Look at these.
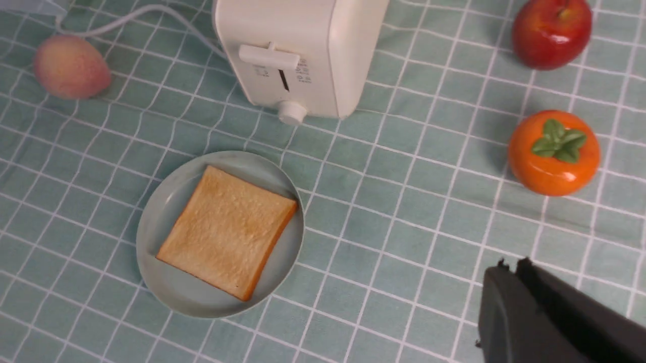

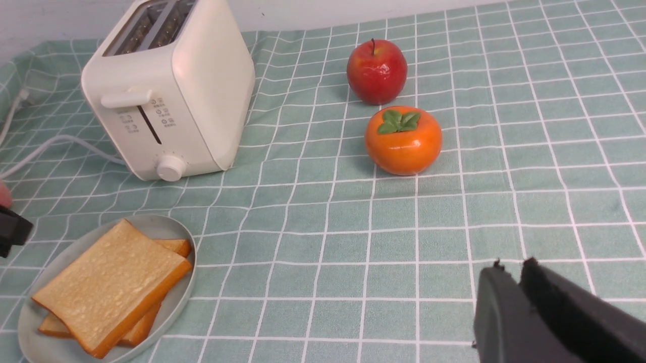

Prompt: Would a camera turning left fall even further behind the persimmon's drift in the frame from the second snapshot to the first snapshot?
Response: yes

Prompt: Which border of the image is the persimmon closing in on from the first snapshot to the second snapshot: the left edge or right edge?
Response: left edge

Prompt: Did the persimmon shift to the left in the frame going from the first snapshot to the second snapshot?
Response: yes

